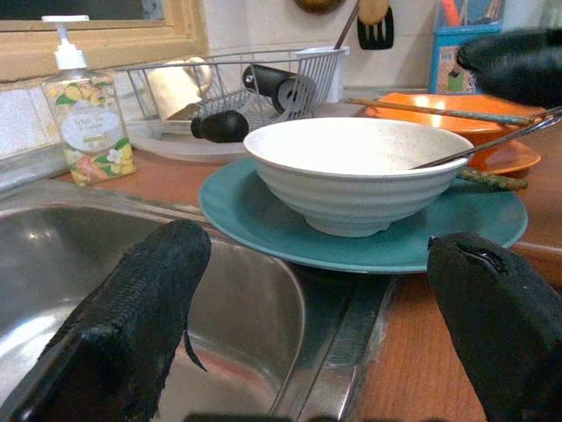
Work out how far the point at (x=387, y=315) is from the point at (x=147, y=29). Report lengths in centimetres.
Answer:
67.2 cm
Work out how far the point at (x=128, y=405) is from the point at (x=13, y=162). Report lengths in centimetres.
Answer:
48.6 cm
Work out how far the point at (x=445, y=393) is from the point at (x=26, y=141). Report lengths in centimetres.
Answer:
52.7 cm
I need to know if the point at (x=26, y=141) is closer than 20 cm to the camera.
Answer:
nope
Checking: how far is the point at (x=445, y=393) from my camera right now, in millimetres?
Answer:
156 mm
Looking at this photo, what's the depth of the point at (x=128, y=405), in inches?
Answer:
2.5 in
